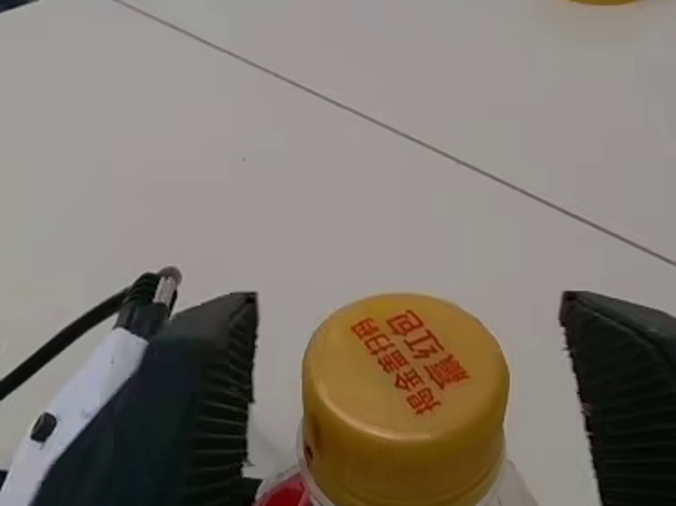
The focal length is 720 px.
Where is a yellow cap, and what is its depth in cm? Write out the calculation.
Position in the image: (403, 378)
Opposite edges: (304, 412), (503, 412)
Apparent size = 503 - 304 = 199 px
Real size ≈ 2.6 cm
Distance from the camera = focal length * real size / apparent size = 720 * 2.6 / 199 = 9.4 cm
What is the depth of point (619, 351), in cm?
8.5
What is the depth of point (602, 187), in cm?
37.9
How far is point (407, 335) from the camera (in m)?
0.100
